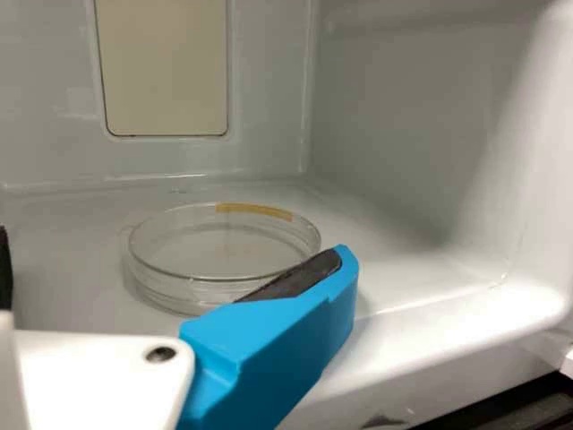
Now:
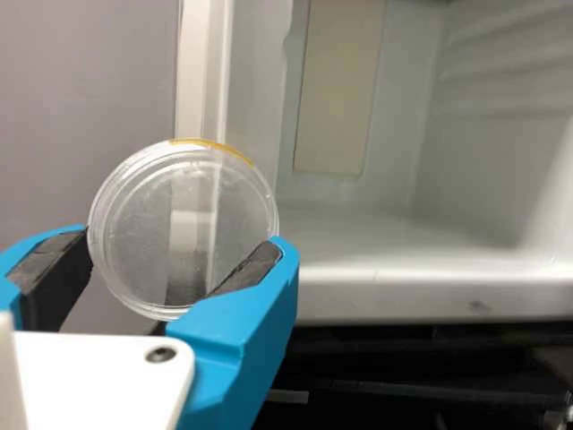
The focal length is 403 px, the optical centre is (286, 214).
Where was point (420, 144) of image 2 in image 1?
[294, 24]
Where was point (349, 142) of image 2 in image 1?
[172, 32]
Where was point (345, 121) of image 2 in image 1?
out of view
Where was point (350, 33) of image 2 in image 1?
out of view
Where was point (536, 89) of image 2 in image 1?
out of view
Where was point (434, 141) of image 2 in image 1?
[316, 16]
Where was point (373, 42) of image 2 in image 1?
out of view
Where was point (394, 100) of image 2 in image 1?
out of view
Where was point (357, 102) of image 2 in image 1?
out of view
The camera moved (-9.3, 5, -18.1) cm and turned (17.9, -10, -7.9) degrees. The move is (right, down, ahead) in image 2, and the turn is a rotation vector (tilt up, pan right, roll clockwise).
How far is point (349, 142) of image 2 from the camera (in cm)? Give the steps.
In image 1: (172, 32)
Lens distortion: small
Corrected for the turn = (172, 32) rotated by (-17.9, 10, 7.9) degrees = (267, 164)
Shift in x = 267 - 349 = -82 px
Pixels from centre = 267 - 286 = -19 px
Depth = (focal length * move right - pixels from centre * move ahead) / shift = (403 * (-9.3) - (-19) * (-18.1)) / (-82) = (-3747.9 - 343.9) / (-82) = -4091.8 / (-82) = 49.9 cm
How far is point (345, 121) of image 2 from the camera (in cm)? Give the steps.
In image 1: out of view, so can't triangulate
Depth ~ 49.5 cm
